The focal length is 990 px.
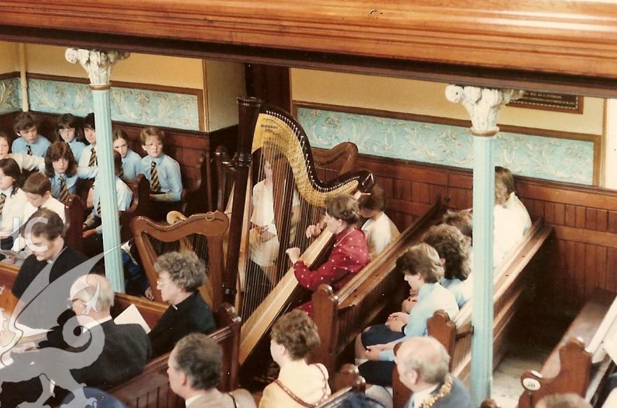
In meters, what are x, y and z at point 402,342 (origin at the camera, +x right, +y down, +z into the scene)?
(0.50, 0.74, 5.27)

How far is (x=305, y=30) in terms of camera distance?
521 cm

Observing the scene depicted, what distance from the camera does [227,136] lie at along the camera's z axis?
31.9ft

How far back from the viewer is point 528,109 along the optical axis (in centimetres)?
785

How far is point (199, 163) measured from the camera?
31.0 feet

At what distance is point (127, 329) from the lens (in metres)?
5.26

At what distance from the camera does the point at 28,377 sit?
5.29m

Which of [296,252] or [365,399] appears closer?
[365,399]

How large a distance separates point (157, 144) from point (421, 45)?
4556 millimetres

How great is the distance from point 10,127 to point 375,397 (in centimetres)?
623

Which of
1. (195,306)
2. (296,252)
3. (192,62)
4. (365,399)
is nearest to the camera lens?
(365,399)

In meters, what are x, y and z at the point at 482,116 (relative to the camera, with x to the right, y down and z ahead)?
(0.89, -0.45, 5.07)

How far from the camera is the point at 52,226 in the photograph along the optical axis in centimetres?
608

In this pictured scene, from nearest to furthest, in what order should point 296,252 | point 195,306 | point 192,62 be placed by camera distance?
1. point 195,306
2. point 296,252
3. point 192,62

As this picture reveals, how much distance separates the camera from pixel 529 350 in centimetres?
732

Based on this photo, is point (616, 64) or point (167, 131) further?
point (167, 131)

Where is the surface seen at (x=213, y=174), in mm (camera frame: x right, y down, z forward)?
(-907, -279, 9565)

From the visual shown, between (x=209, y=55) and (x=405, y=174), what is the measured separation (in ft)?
10.3

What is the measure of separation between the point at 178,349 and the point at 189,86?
528 centimetres

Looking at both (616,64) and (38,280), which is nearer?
(616,64)

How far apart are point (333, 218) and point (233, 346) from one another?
126 centimetres

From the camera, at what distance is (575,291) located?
306 inches

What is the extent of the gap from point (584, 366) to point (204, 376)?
6.58 ft
